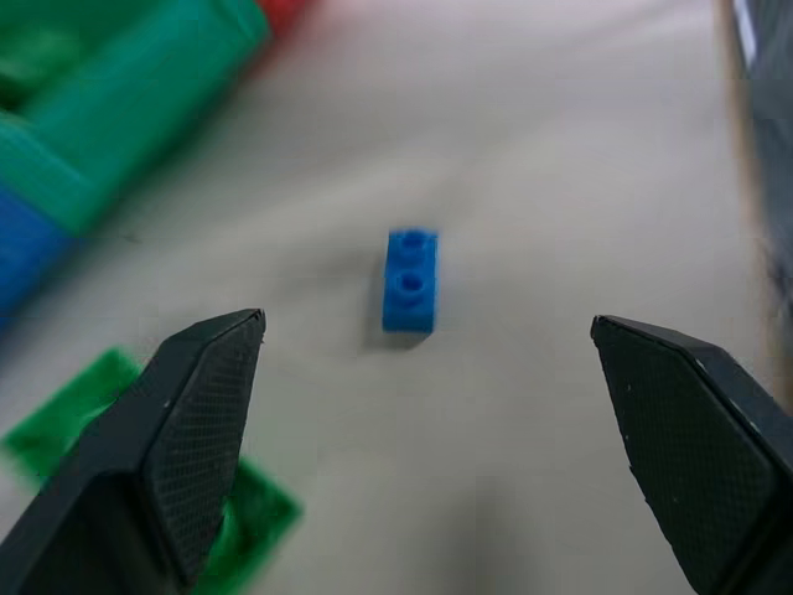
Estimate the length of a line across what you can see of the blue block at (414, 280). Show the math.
Actual size ≈ 1.7 cm
Edge pixels: (384, 279), (436, 281)
Apparent size = sqrt((436 - 384)^2 + (281 - 279)^2) = 52 px
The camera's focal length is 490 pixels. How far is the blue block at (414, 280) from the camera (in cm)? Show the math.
Distance from the camera = focal length * actual size / apparent size = 490 * 1.7 / 52 = 16.0 cm
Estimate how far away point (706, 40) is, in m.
0.252
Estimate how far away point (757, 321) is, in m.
0.152
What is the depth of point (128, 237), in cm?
18.7
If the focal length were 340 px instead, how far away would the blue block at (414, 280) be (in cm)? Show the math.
Distance from the camera = focal length * actual size / apparent size = 340 * 1.7 / 52 = 11.1 cm
